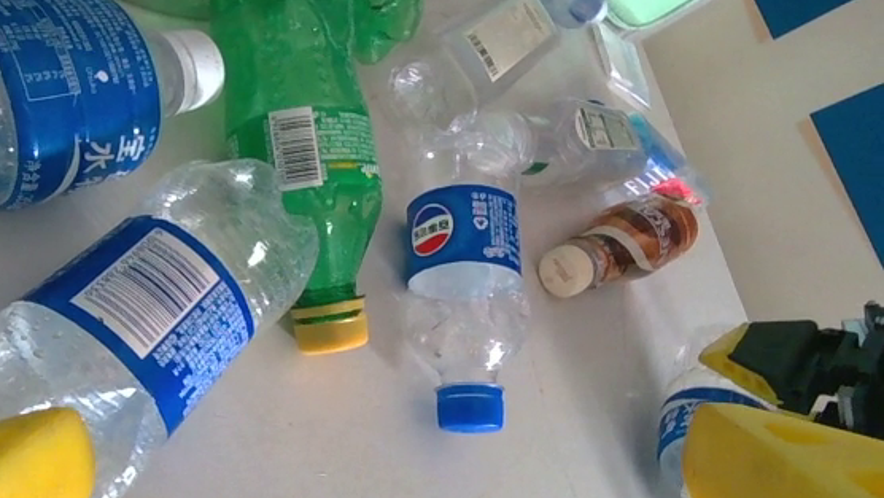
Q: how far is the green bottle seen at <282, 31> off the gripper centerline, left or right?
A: Left by 1.6 in.
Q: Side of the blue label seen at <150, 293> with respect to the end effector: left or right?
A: Left.
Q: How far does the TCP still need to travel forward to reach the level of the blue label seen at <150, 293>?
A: 2.8 in.
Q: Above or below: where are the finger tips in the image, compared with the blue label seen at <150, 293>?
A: Below.
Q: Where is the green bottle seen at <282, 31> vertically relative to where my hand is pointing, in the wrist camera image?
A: Up by 1.1 in.
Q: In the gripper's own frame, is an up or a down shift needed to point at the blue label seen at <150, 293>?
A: Down.
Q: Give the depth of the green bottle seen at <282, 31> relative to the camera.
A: 9.7 in.
